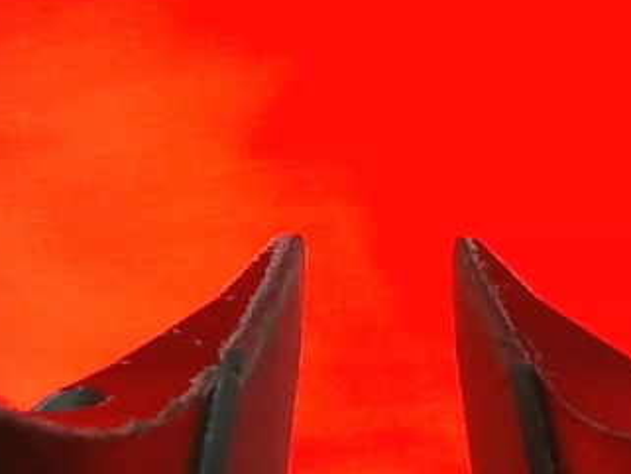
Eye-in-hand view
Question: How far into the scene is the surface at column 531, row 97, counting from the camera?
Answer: The depth is 0.203 metres.

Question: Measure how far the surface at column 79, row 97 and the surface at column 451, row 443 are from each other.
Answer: It comes to 0.151 metres.

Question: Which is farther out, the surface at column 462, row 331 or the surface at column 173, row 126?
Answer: The farther one is the surface at column 173, row 126.

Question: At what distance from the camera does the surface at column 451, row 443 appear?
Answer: About 0.246 metres from the camera.

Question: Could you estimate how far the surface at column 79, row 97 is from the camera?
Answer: Maybe 0.189 metres.

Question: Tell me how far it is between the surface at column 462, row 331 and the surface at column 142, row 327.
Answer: Around 0.113 metres.

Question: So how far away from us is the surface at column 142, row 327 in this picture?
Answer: 0.217 metres.

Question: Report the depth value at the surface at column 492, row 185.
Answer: That's 0.212 metres.

